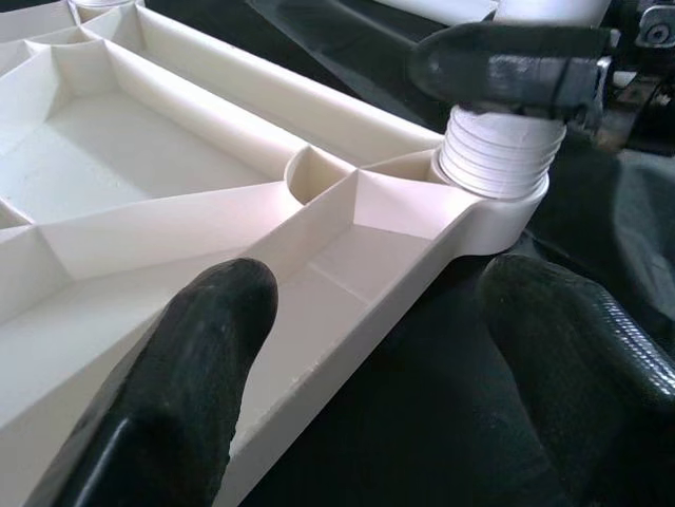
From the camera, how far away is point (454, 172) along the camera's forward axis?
6.95 inches

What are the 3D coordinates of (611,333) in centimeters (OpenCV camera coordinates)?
(4.0, 1.2, 6.4)

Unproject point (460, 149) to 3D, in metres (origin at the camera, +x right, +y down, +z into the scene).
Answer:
(0.047, -0.040, 0.169)

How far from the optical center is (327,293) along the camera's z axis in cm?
16.3

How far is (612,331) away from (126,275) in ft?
0.502

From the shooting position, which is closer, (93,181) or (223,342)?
(223,342)

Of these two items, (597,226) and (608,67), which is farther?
(597,226)

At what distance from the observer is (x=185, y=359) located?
0.061 m

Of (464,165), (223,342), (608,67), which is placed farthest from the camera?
(464,165)

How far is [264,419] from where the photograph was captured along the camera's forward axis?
0.102m

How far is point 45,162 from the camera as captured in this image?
0.207m

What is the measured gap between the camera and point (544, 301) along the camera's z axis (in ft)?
0.245

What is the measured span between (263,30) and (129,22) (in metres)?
0.101

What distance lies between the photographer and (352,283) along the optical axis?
0.168 meters

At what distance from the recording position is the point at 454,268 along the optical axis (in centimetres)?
19.0

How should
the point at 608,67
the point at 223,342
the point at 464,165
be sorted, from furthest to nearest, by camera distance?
the point at 464,165, the point at 608,67, the point at 223,342

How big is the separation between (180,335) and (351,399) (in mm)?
92

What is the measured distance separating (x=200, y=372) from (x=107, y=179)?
6.85 inches

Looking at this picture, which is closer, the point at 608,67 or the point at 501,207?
the point at 608,67

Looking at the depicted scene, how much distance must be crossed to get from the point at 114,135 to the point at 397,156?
0.491 feet

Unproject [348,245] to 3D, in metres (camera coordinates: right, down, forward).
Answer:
(0.004, -0.003, 0.182)

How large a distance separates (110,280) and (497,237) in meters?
0.156

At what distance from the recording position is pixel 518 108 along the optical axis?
0.138 metres
